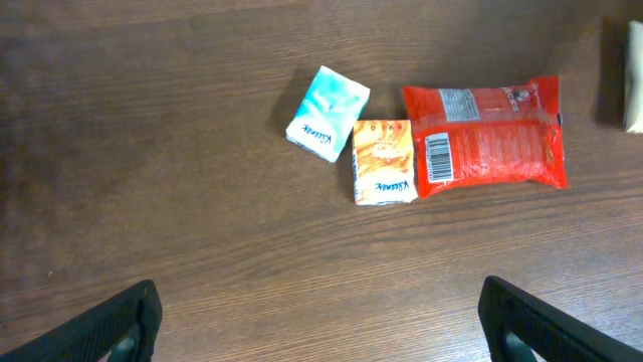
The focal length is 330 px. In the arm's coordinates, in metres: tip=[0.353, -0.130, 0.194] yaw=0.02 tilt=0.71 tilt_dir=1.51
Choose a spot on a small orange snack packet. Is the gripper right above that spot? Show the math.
Small orange snack packet: at (383, 140)
Going straight down, the gripper lands at: (305, 274)
Gap right in the picture ≈ 0.067 m
Gap up in the picture ≈ 0.118 m
Picture right, in the arm's axes = (cos(yaw), sin(yaw)) = (cos(0.02), sin(0.02)) = (1.000, 0.020)
Picture up, in the arm's axes = (-sin(yaw), cos(yaw)) = (-0.020, 1.000)
Move = gap right * picture right + gap up * picture up = 0.067 * (1.000, 0.020) + 0.118 * (-0.020, 1.000) = (0.065, 0.119) m
Goal = tip + move = (0.353, -0.130) + (0.065, 0.119) = (0.418, -0.011) m
Length of the move = sqrt(0.065^2 + 0.119^2) = 0.136 m
Lined up (within 0.02 m)? 0.136 >= 0.02, so no
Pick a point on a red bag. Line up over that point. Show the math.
Red bag: at (487, 135)
Going straight down, the gripper lands at: (305, 274)
Gap right in the picture ≈ 0.163 m
Gap up in the picture ≈ 0.124 m
Picture right, in the arm's axes = (cos(yaw), sin(yaw)) = (cos(0.02), sin(0.02)) = (1.000, 0.020)
Picture up, in the arm's axes = (-sin(yaw), cos(yaw)) = (-0.020, 1.000)
Move = gap right * picture right + gap up * picture up = 0.163 * (1.000, 0.020) + 0.124 * (-0.020, 1.000) = (0.161, 0.127) m
Goal = tip + move = (0.353, -0.130) + (0.161, 0.127) = (0.514, -0.003) m
Length of the move = sqrt(0.161^2 + 0.127^2) = 0.205 m
Lined up before the move (within 0.02 m)? 0.205 >= 0.02, so no
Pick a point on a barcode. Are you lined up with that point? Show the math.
Barcode: at (438, 146)
Going straight down, the gripper lands at: (305, 274)
Gap right in the picture ≈ 0.116 m
Gap up in the picture ≈ 0.113 m
Picture right, in the arm's axes = (cos(yaw), sin(yaw)) = (cos(0.02), sin(0.02)) = (1.000, 0.020)
Picture up, in the arm's axes = (-sin(yaw), cos(yaw)) = (-0.020, 1.000)
Move = gap right * picture right + gap up * picture up = 0.116 * (1.000, 0.020) + 0.113 * (-0.020, 1.000) = (0.114, 0.115) m
Goal = tip + move = (0.353, -0.130) + (0.114, 0.115) = (0.467, -0.015) m
Length of the move = sqrt(0.114^2 + 0.115^2) = 0.162 m
Lined up (within 0.02 m)? 0.162 >= 0.02, so no
